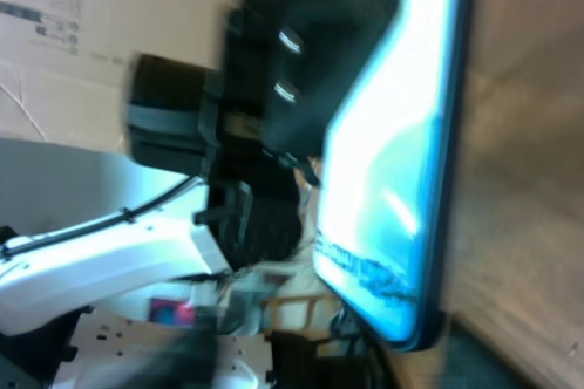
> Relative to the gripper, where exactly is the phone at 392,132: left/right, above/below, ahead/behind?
14 mm right, 43 mm up and 25 mm forward
